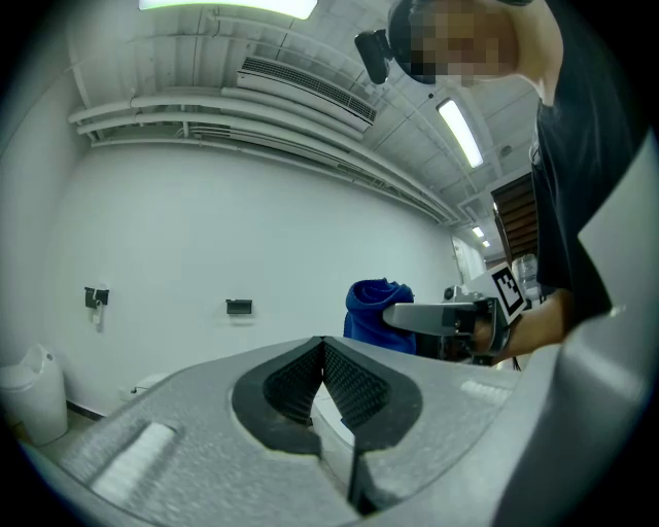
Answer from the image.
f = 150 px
* **the spot at pixel (277, 335) depth value:** 105.5 cm
* **the spot at pixel (390, 273) compared to the spot at pixel (201, 163), nearer:** The spot at pixel (201, 163)
* **farther item, the spot at pixel (269, 214) vs the spot at pixel (200, 268):** The spot at pixel (269, 214)
* **the spot at pixel (332, 363) z distance from camera:** 9.3 cm
* **lens-to-spot at pixel (394, 161) distance:** 190.7 cm
